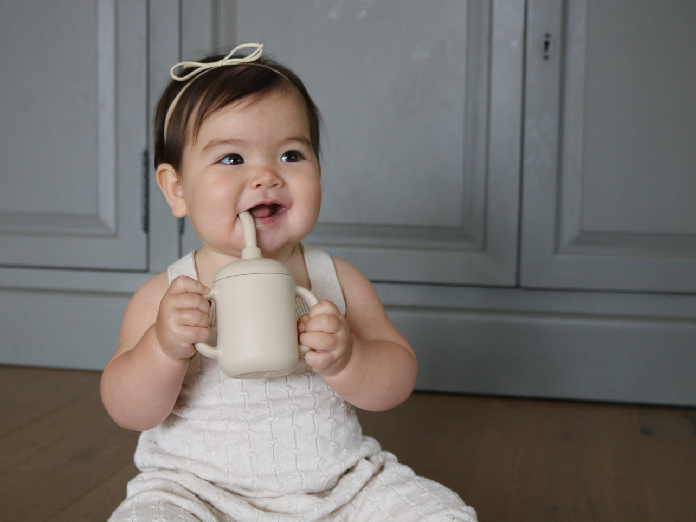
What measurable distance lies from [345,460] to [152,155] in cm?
83

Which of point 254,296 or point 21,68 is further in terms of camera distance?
point 21,68

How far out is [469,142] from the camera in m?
1.28

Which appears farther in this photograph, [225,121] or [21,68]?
[21,68]

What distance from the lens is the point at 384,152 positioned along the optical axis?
4.25ft

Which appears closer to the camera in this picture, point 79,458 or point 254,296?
point 254,296

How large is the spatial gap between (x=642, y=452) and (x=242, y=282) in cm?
75

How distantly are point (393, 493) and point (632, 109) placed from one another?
83 centimetres

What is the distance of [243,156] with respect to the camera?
2.26 feet

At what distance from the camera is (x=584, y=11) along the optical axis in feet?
4.01

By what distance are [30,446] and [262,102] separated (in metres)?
0.66

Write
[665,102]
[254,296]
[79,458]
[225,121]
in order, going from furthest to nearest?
1. [665,102]
2. [79,458]
3. [225,121]
4. [254,296]

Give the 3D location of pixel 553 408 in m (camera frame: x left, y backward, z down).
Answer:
(-0.35, -1.27, 0.25)

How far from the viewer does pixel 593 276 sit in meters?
1.27

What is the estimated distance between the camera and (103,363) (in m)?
1.42

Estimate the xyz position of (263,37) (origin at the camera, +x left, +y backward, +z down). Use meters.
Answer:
(0.15, -1.31, -0.40)

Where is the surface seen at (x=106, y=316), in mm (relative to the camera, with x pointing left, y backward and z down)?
(466, -1414, 108)

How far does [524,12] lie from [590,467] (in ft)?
2.41

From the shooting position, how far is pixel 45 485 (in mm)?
916

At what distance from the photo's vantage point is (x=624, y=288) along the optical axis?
1263 millimetres

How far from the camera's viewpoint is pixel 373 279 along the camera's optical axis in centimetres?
134

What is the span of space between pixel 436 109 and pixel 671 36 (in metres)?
0.39

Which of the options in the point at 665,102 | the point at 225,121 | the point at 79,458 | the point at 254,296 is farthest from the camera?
the point at 665,102
